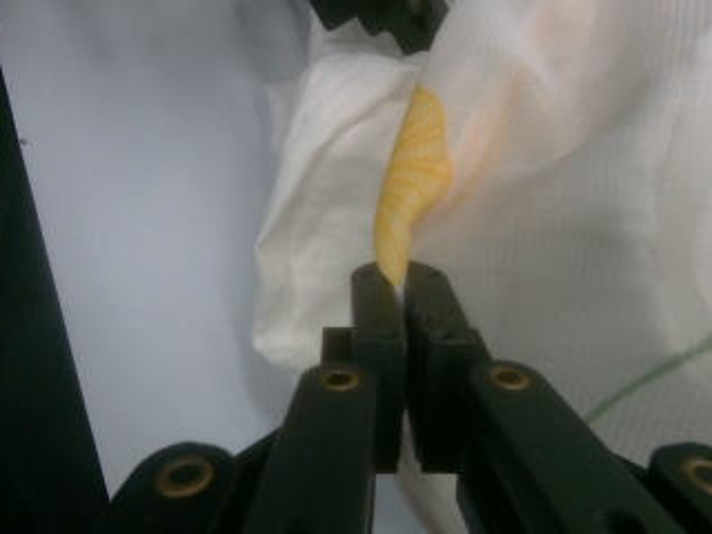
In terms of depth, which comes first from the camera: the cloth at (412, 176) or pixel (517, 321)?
The cloth at (412, 176)
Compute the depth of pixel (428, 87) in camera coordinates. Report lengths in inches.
6.3 inches
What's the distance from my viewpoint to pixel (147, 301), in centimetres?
19.9 centimetres
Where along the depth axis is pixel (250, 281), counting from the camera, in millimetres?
204 millimetres
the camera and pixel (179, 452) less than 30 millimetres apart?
No
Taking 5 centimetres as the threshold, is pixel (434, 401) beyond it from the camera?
Yes
